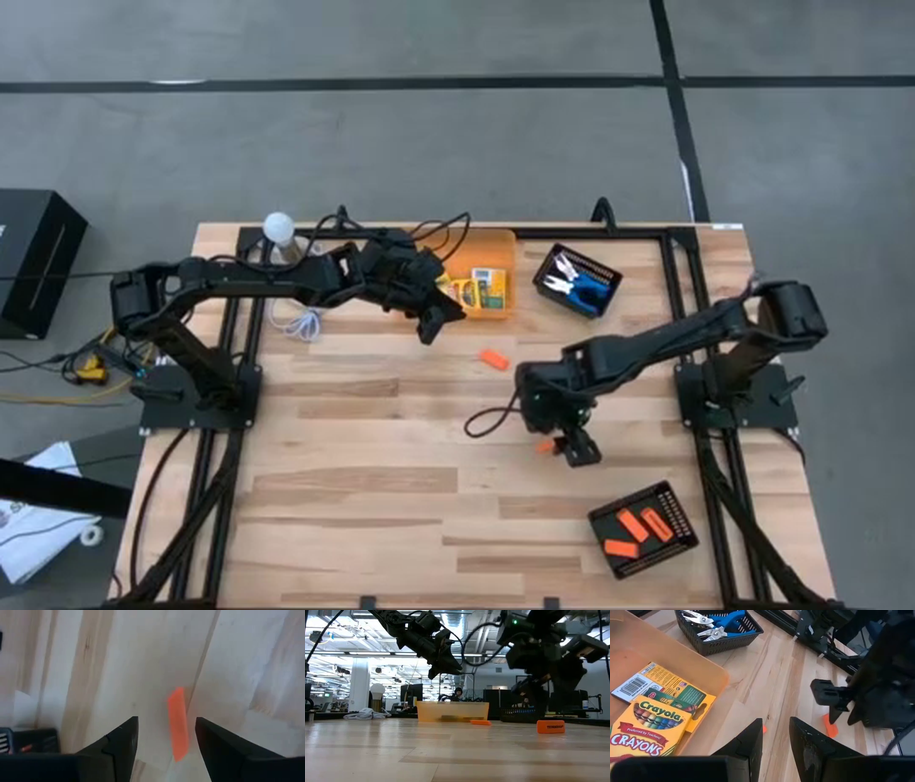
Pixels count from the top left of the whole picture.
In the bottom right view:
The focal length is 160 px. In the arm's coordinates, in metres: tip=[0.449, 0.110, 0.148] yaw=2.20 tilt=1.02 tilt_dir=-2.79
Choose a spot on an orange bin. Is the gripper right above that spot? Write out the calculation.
Orange bin: pixel (713, 672)
Where the gripper would land: (726, 767)
Gap right in the picture ≈ -0.050 m
Gap up in the picture ≈ 0.129 m
Picture right, in the arm's axes = (cos(yaw), sin(yaw)) = (cos(2.20), sin(2.20)) = (-0.589, 0.808)
Picture up, in the arm's axes = (-sin(yaw), cos(yaw)) = (-0.808, -0.589)
Move = gap right · picture right + gap up · picture up = -0.050 · (-0.589, 0.808) + 0.129 · (-0.808, -0.589) = (-0.075, -0.116) m
Target = tip + move = (0.449, 0.110) + (-0.075, -0.116) = (0.374, -0.006) m
Distance to move = √((-0.075)² + (-0.116)²) = 0.138 m
Lined up (within 0.02 m)? 0.138 ≥ 0.02, so no
